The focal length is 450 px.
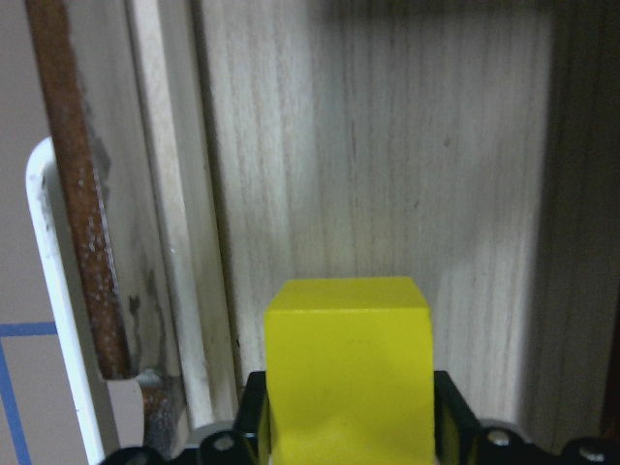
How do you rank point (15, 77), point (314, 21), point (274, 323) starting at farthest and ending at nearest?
point (15, 77)
point (314, 21)
point (274, 323)

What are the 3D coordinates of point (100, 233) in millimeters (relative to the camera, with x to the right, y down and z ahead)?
(-52, 0, 110)

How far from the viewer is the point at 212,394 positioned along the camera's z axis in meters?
0.16

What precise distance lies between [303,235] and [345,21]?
81 mm

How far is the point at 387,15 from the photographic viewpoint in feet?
0.53

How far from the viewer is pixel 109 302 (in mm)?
114

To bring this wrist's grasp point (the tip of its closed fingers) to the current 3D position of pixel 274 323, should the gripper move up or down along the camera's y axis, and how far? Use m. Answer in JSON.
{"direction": "up", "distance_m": 0.031}

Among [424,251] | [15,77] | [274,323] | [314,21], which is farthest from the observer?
[15,77]

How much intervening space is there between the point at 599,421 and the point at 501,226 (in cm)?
10.8

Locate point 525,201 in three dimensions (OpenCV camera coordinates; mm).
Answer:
(84, -13, 178)

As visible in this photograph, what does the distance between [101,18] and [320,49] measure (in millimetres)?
78

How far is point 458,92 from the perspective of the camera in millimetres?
167

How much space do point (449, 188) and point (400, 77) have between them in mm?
46

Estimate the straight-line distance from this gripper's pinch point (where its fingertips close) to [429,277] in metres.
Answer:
0.06

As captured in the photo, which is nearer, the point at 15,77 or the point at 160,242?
the point at 160,242

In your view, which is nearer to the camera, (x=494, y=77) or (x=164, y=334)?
(x=164, y=334)

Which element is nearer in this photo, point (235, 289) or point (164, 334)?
point (164, 334)

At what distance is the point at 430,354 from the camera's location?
130mm

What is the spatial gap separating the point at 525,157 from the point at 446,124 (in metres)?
0.03

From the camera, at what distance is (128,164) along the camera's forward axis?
12.1 centimetres

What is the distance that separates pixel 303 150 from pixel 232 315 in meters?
0.07

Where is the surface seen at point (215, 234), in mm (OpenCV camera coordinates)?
(-37, 0, 173)

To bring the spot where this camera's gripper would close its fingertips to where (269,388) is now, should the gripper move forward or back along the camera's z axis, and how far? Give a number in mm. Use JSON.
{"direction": "back", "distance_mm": 26}

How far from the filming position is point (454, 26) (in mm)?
161

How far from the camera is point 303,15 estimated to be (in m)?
0.16

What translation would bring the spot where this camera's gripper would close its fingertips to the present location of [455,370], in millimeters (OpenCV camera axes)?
(51, 3, 38)

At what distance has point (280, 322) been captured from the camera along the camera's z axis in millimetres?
133
